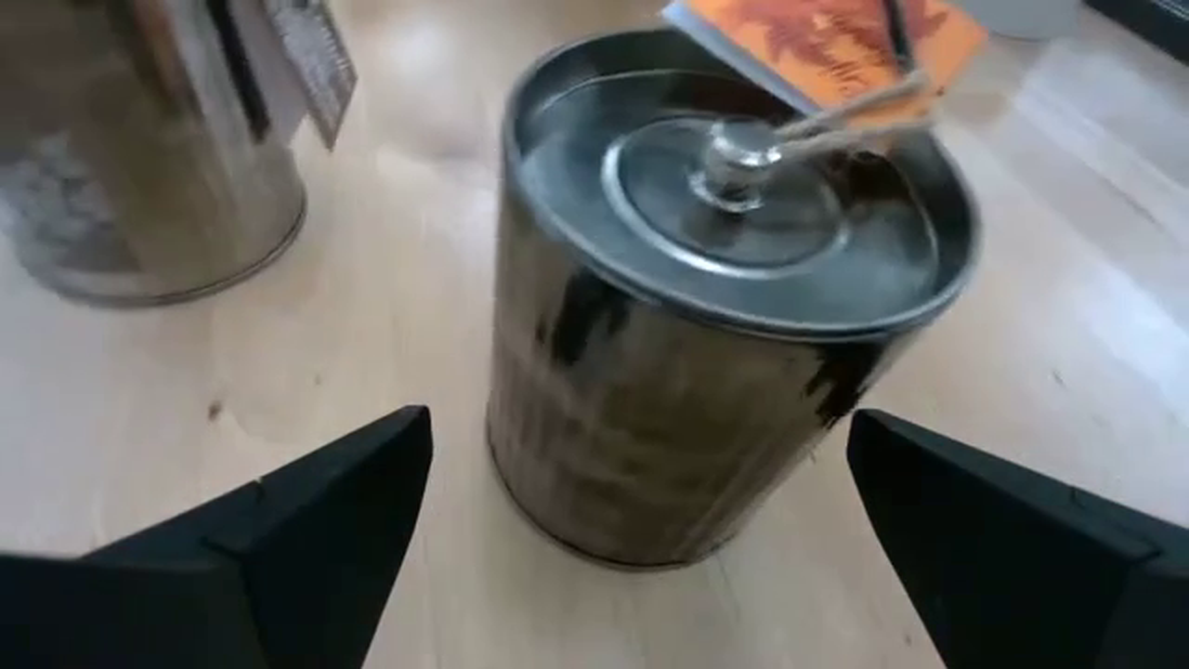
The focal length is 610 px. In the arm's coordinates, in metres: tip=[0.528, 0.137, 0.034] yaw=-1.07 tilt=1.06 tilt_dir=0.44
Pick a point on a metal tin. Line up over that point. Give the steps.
Metal tin: at (703, 324)
Going straight down, the gripper lands at: (650, 433)
Offset right in the image ≈ -0.003 m
Offset up in the image ≈ -0.010 m (measured in the arm's xy plane; from this camera angle, the point appears above the landing spot)
Image right, in the arm's axes = (cos(yaw), sin(yaw)) = (cos(-1.07), sin(-1.07)) = (0.480, -0.877)
Image up, in the arm's axes = (-sin(yaw), cos(yaw)) = (0.877, 0.480)
Move = offset right * image right + offset up * image up = -0.003 * (0.480, -0.877) + (-0.010) * (0.877, 0.480) = (-0.010, -0.002) m
Target = tip + move = (0.528, 0.137) + (-0.010, -0.002) = (0.518, 0.135) m
Length of the move = sqrt((-0.010)^2 + (-0.002)^2) = 0.010 m
Already lined up (within 0.02 m)? 0.010 < 0.02, so yes
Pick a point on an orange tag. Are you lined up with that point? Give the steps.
Orange tag: at (820, 39)
Going straight down, the gripper lands at: (650, 433)
Offset right in the image ≈ 0.022 m
Offset up in the image ≈ 0.049 m
Image right, in the arm's axes = (cos(yaw), sin(yaw)) = (cos(-1.07), sin(-1.07)) = (0.480, -0.877)
Image up, in the arm's axes = (-sin(yaw), cos(yaw)) = (0.877, 0.480)
Move = offset right * image right + offset up * image up = 0.022 * (0.480, -0.877) + 0.049 * (0.877, 0.480) = (0.054, 0.004) m
Target = tip + move = (0.528, 0.137) + (0.054, 0.004) = (0.582, 0.141) m
Length of the move = sqrt(0.054^2 + 0.004^2) = 0.054 m
Lined up (within 0.02 m)? 0.054 >= 0.02, so no
